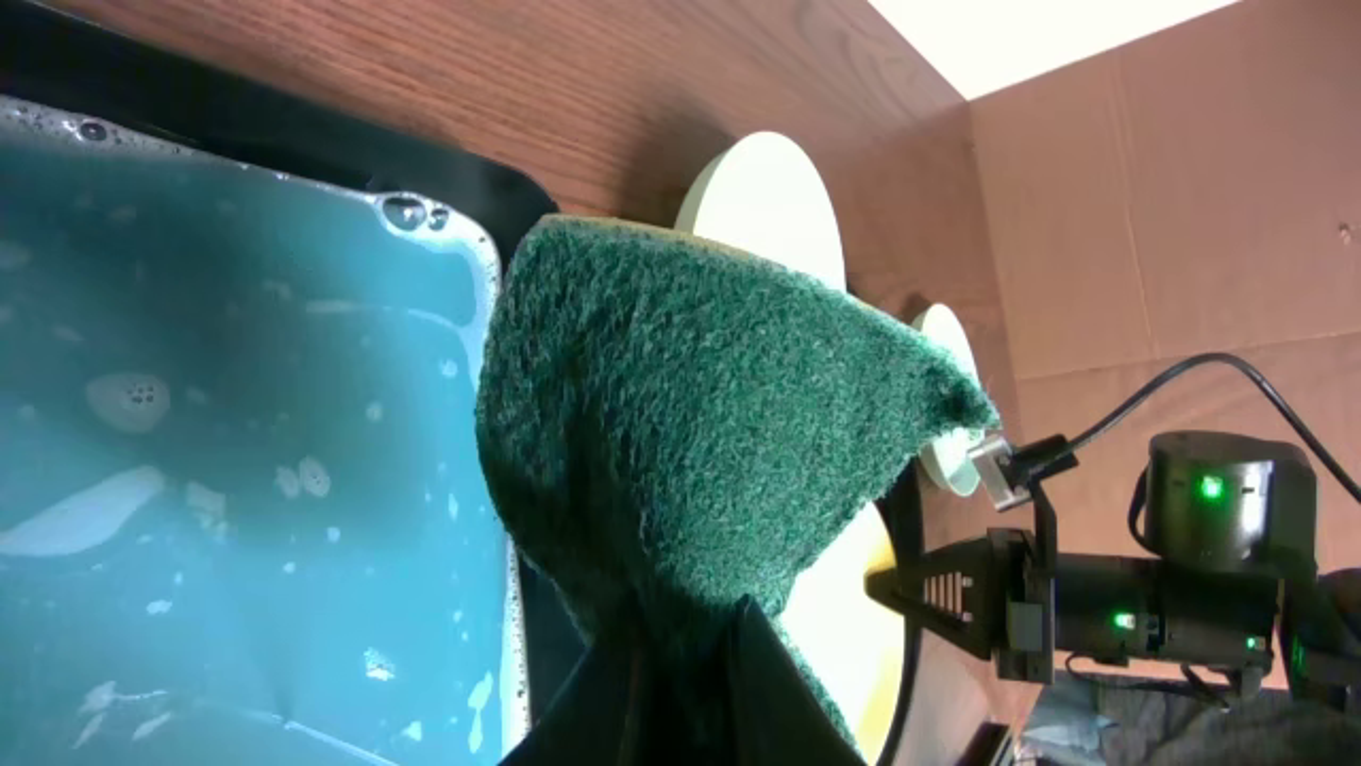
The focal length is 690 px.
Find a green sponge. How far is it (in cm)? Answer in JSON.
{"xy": [711, 403], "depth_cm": 8.8}
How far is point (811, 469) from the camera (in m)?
0.092
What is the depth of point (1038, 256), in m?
0.943
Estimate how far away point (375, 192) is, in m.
0.238
